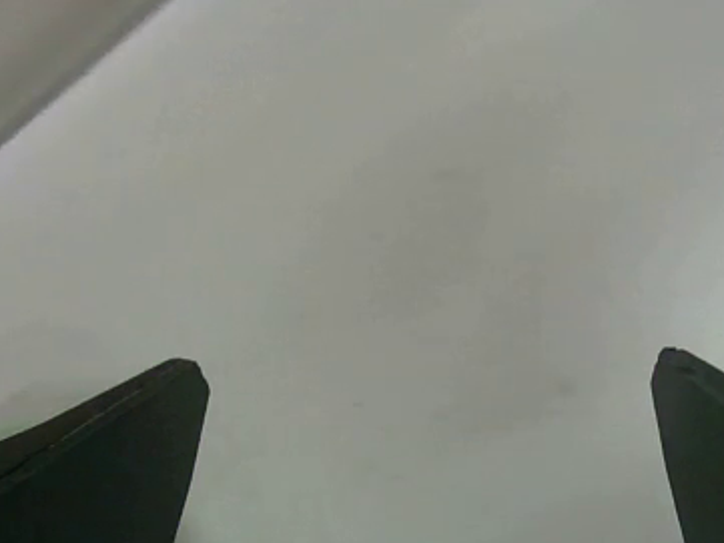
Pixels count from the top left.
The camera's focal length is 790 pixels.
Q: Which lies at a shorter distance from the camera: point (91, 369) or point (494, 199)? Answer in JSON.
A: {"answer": "point (494, 199)"}
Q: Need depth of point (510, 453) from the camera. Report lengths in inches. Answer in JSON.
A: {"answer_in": 13.7}
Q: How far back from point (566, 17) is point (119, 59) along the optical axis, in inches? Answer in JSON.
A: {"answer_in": 6.3}
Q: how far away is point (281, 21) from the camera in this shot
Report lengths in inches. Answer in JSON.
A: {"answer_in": 18.7}
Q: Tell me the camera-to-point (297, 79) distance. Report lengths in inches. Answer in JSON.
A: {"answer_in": 18.0}
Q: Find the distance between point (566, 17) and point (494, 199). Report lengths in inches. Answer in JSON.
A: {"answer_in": 3.9}
